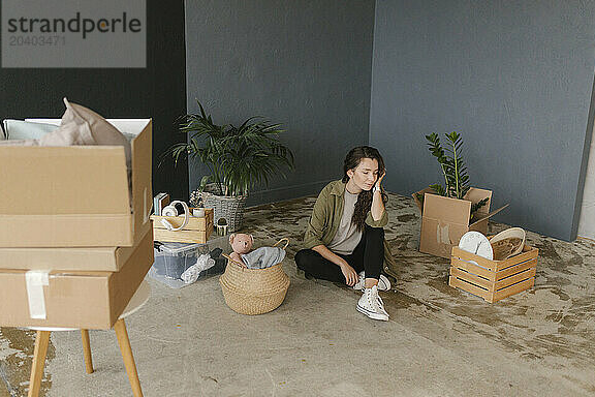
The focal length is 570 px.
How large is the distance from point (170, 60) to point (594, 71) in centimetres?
283

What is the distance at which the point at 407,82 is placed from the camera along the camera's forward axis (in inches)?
194

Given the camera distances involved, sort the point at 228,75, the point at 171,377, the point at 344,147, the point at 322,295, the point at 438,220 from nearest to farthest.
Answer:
the point at 171,377
the point at 322,295
the point at 438,220
the point at 228,75
the point at 344,147

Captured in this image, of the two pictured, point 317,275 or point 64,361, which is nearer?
point 64,361

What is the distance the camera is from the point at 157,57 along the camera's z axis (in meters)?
3.92

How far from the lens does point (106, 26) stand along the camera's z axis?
3.66m

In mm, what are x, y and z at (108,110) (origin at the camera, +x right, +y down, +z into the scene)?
(-1259, -590, 3817)

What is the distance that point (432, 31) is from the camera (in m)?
4.67

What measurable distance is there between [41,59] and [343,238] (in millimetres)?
2161

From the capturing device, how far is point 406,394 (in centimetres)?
208

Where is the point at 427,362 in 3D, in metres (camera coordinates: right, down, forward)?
(0.52, 0.66, 2.30)

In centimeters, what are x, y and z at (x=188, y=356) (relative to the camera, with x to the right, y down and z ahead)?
(-44, 64, 231)

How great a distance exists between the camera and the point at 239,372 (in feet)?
7.23

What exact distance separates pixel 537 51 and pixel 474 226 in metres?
1.43

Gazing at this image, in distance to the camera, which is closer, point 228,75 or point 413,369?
point 413,369

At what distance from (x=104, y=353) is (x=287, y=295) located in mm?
969

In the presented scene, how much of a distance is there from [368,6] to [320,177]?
1564mm

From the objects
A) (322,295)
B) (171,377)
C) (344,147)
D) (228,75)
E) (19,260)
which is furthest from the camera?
(344,147)

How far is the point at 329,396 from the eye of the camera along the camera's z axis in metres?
2.06

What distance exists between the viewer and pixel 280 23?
4.49 meters

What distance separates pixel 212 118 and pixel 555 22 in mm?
2493

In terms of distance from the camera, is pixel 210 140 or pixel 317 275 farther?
pixel 210 140

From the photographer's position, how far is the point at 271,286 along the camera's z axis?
2628mm
